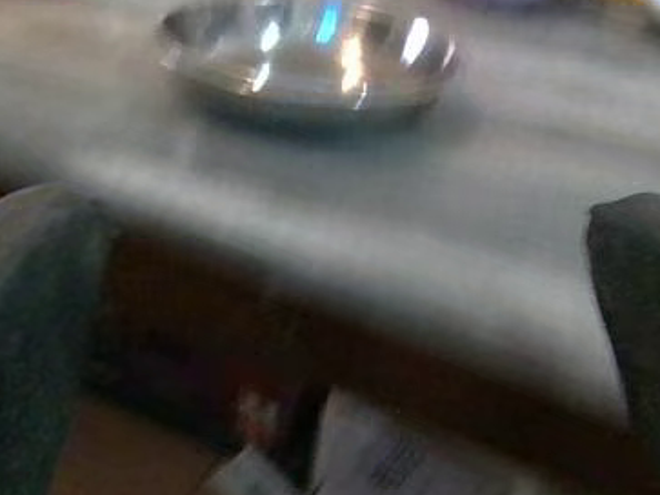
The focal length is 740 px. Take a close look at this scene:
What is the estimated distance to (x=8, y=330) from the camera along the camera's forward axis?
0.07 meters

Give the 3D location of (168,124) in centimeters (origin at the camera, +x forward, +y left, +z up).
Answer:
(33.1, 7.4, 5.6)

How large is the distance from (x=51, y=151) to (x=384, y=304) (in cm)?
15.2

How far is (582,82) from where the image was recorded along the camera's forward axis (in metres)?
0.46

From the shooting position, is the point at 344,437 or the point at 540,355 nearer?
the point at 540,355

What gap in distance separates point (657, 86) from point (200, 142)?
1.032 ft

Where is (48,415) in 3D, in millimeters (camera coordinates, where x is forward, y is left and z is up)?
(77, 29, -17)

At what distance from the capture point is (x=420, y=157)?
33.8 cm

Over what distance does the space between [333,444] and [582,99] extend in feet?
1.56

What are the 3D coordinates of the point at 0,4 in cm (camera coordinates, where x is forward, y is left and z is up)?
(43.7, 20.1, 14.8)

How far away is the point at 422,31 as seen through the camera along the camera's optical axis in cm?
39.3

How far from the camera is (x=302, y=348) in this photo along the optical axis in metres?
0.28

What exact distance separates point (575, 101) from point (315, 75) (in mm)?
159

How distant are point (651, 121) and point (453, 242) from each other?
0.673ft

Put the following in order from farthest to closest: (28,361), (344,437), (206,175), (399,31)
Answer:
(344,437) > (399,31) > (206,175) > (28,361)

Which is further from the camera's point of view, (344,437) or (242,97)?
(344,437)

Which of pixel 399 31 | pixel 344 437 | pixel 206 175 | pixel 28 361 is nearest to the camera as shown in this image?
pixel 28 361

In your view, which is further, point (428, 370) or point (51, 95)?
point (51, 95)

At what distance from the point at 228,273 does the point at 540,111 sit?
0.22 meters

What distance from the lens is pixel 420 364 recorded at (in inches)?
10.03

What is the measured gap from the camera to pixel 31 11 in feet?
1.43

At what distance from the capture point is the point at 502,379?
0.795 feet

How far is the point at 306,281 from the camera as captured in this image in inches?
10.15
